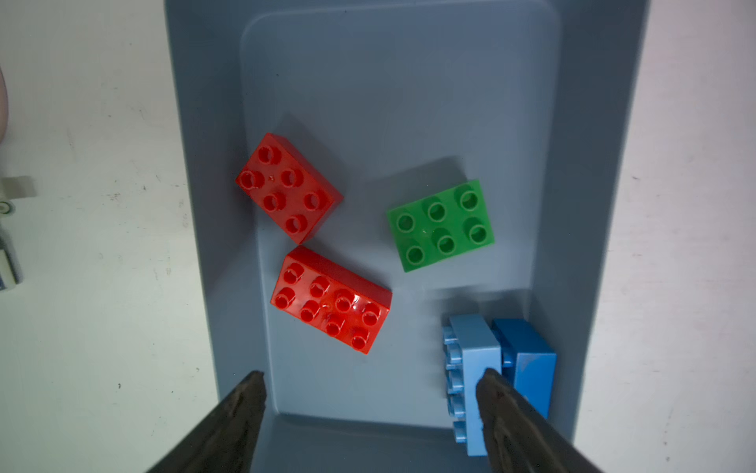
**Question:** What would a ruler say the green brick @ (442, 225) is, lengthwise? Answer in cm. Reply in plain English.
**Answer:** It's about 4.7 cm long.

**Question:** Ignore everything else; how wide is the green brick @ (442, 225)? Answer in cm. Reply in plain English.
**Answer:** 3.0 cm wide.

